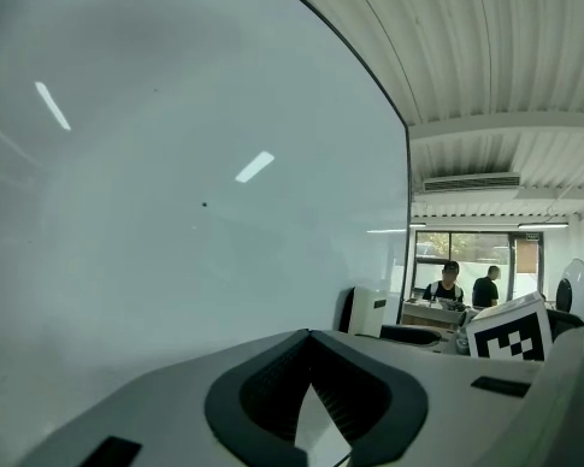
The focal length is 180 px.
**Question:** Is the surface at (472,236) or the whiteboard near (148,175) the nearer one? Reply in plain English.
**Answer:** Of the surface at (472,236) and the whiteboard near (148,175), the one in front from the camera's view is the whiteboard near (148,175).

**Question:** How far does the surface at (211,225) lie from the point of view of this shot? Reply in plain English.
**Answer:** Relative to the camera, the surface at (211,225) sits at a depth of 12.3cm.

**Question:** Camera-wise, the surface at (479,199) or the surface at (246,161), which is closer? Reply in plain English.
**Answer:** Between the surface at (246,161) and the surface at (479,199), the nearer to the camera turns out to be the surface at (246,161).

**Question:** Estimate depth: the surface at (178,331). Reply in plain English.
**Answer:** The depth at the surface at (178,331) is 10.7cm.

